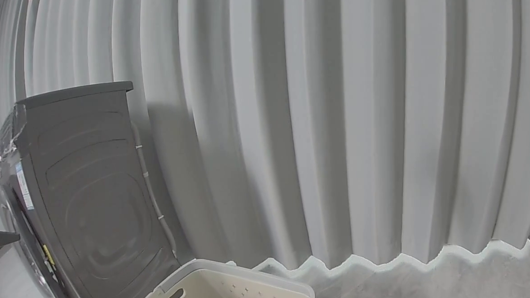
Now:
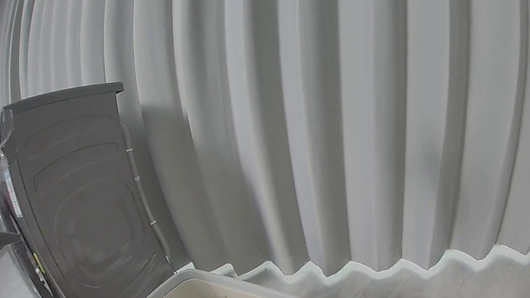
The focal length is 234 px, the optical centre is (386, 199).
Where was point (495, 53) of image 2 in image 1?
[490, 55]
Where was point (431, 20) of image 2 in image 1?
[429, 23]
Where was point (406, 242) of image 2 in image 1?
[405, 237]
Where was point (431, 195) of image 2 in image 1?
[430, 191]
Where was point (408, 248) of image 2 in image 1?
[408, 243]
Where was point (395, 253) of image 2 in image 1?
[395, 248]
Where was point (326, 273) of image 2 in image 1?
[329, 266]
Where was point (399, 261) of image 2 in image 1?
[399, 256]
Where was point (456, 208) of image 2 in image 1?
[453, 205]
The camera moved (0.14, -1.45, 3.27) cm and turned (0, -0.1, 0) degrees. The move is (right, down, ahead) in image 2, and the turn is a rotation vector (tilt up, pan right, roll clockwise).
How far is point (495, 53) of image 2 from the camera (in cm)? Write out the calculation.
Match in image 1: (490, 55)
Lens distortion: too large to triangulate
Depth by eye ≈ 63.9 cm
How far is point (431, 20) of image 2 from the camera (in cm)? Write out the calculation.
Match in image 1: (429, 23)
Lens distortion: too large to triangulate
Depth by eye ≈ 58.0 cm
